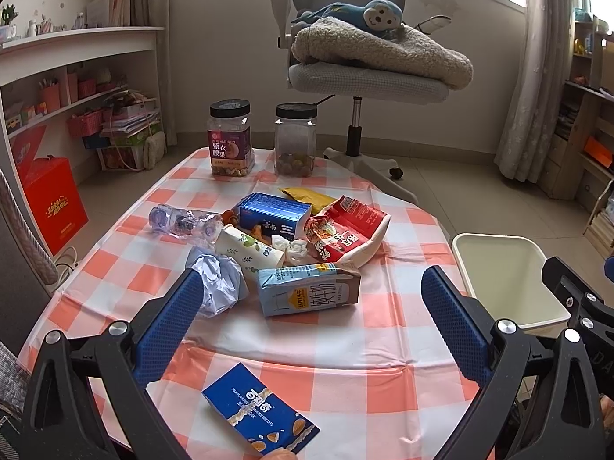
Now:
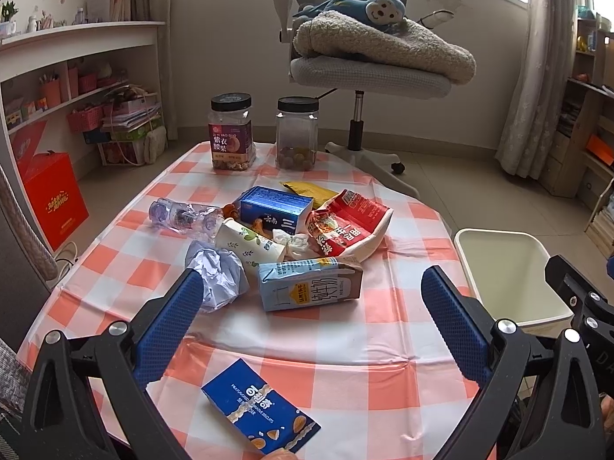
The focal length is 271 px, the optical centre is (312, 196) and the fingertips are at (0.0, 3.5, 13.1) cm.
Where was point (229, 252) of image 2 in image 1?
[228, 258]
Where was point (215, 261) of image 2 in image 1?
[215, 266]
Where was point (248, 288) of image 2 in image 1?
[248, 294]
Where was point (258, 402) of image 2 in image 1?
[258, 406]
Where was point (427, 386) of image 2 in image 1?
[425, 389]
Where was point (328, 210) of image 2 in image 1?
[326, 216]
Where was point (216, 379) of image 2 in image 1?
[216, 383]
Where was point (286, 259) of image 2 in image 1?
[285, 265]
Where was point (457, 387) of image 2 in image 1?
[456, 390]
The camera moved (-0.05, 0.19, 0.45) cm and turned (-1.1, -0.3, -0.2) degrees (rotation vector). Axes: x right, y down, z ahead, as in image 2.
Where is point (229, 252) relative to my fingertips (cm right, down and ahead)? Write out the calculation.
In image 1: (228, 258)
Lens distortion: small
Corrected for the turn = (228, 258) rotated by (1.1, 0.3, 0.2) degrees = (230, 252)
Shift in x = 230 - 229 = 1 px, too small to triangulate
Depth ≈ 31.1 cm
Right of the camera ≈ -10.1 cm
Down from the camera ≈ 6.8 cm
From the fingertips = (right, down, depth) - fingertips = (-10.1, 6.8, 31.1) - (0.0, 3.5, 13.1) = (-10.1, 3.3, 18.0) cm
Would the fingertips close on that exact spot? no
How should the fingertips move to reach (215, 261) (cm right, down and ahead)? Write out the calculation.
In image 1: (215, 266)
Lens distortion: small
Corrected for the turn = (215, 266) rotated by (1.1, 0.3, 0.2) degrees = (217, 260)
Shift in x = 217 - 215 = 2 px, too small to triangulate
Depth ≈ 29.2 cm
Right of the camera ≈ -11.2 cm
Down from the camera ≈ 7.5 cm
From the fingertips = (right, down, depth) - fingertips = (-11.2, 7.5, 29.2) - (0.0, 3.5, 13.1) = (-11.2, 4.0, 16.1) cm
Would the fingertips close on that exact spot? no
